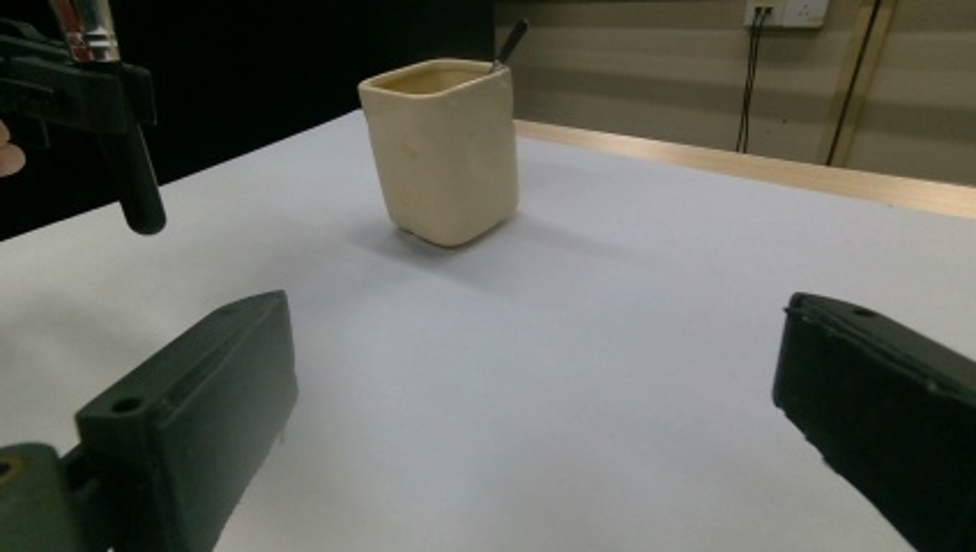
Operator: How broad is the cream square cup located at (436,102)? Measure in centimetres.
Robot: 9.6 centimetres.
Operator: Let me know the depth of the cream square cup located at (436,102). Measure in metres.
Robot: 0.288 metres.
